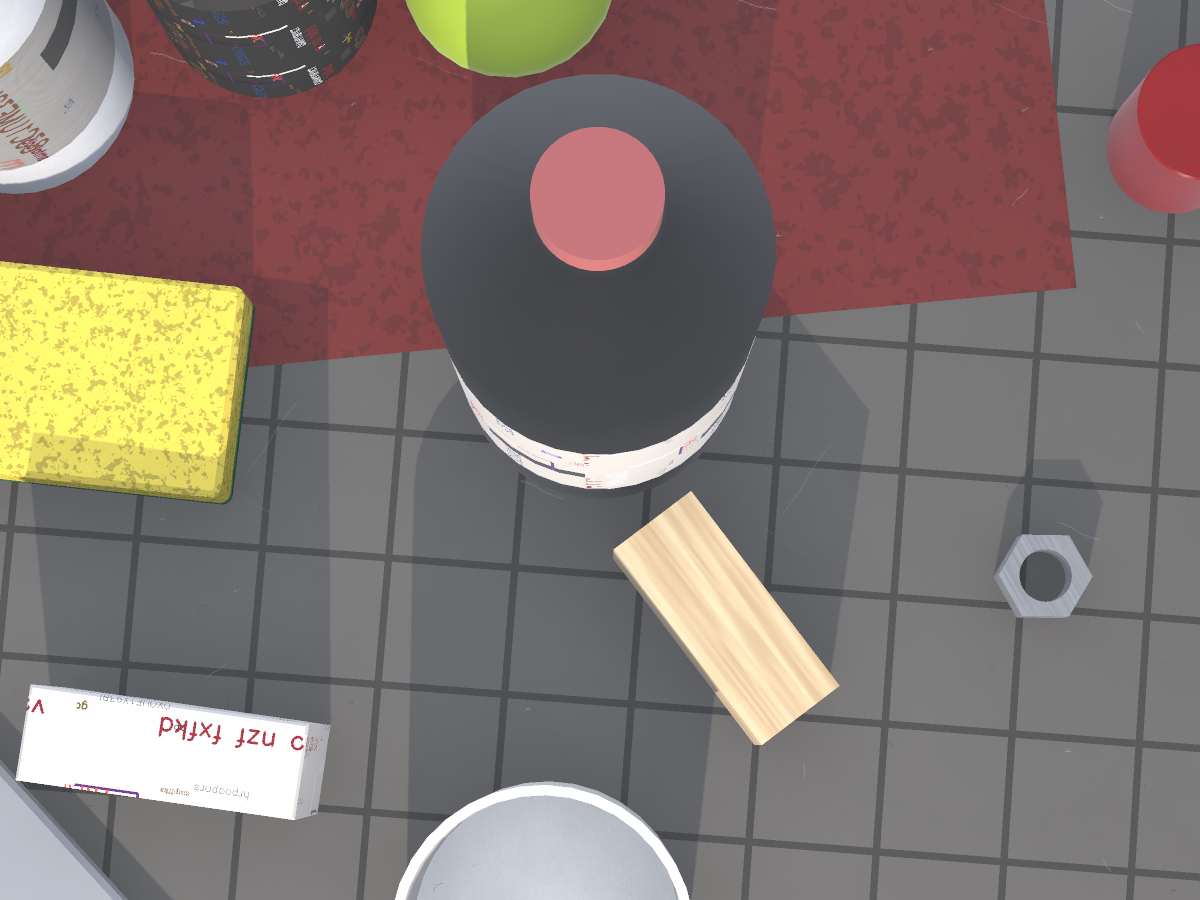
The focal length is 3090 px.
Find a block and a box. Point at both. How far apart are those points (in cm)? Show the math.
Block: at (724, 619), depth ~ 94.1 cm
Box: at (172, 752), depth ~ 91.2 cm
Offset across the image ~ 16.8 cm
Depth offset = 94.1 - 91.2 = 2.9 cm
Straight-line distance = sqrt(offset across the image**2 + depth offset**2) = sqrt(16.8**2 + 2.9**2) = 17.0 cm
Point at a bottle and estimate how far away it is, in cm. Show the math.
Position in the image: (598, 279)
Edges: (424, 220), (753, 341)
Size in pixels = sqrt((753 - 424)**2 + (341 - 220)**2) = 351 px
Physical size ~ 8.6 cm
Depth = focal length * physical size / size in pixels = 3090 * 8.6 / 351 = 75.7 cm
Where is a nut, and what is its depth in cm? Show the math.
Position in the image: (1070, 566)
Edges: (994, 576), (1091, 576)
Size in pixels = 1091 - 994 = 97 px
Physical size ~ 3.1 cm
Depth = focal length * physical size / size in pixels = 3090 * 3.1 / 97 = 98.8 cm
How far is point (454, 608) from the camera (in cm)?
98.8
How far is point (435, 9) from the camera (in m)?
0.95
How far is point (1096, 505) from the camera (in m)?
0.99
